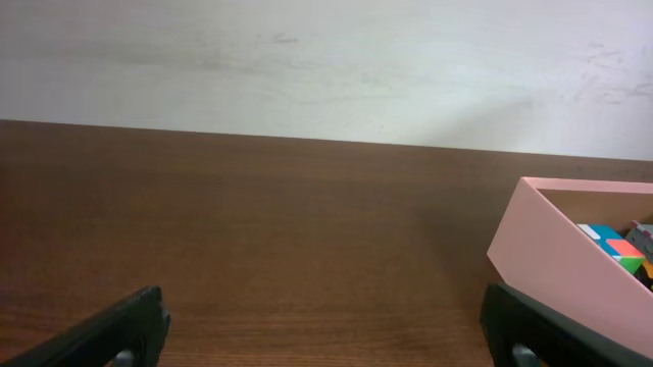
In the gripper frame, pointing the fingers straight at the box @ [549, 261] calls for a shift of 19.4cm right and 11.4cm down.
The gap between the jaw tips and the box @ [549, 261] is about 27.4cm.
